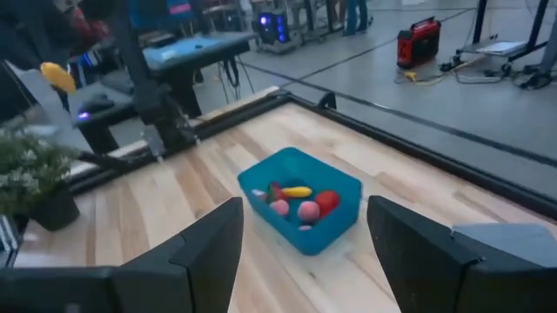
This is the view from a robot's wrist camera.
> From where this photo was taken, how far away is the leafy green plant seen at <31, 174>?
48.3 centimetres
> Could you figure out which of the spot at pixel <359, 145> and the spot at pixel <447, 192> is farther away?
the spot at pixel <359, 145>
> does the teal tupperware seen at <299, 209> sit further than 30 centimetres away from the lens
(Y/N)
Y
